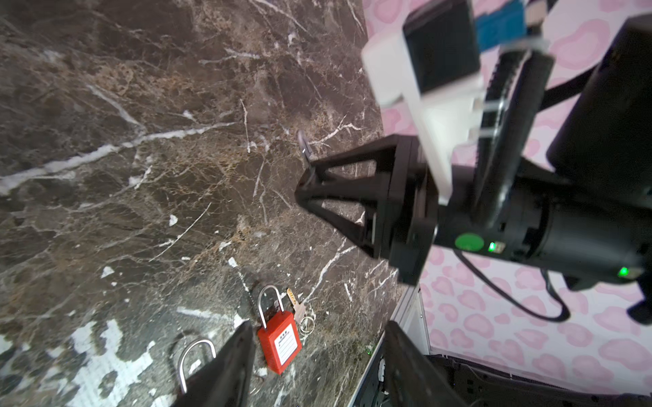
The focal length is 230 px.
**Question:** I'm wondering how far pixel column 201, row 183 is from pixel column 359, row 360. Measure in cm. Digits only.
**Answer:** 38.8

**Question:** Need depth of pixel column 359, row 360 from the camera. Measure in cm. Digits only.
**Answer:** 40.8

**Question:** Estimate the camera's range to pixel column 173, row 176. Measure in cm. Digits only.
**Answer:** 19.5

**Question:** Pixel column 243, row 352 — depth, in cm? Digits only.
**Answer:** 8.0

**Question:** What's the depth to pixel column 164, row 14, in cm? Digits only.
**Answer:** 19.9

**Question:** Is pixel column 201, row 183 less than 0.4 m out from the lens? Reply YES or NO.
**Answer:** YES.

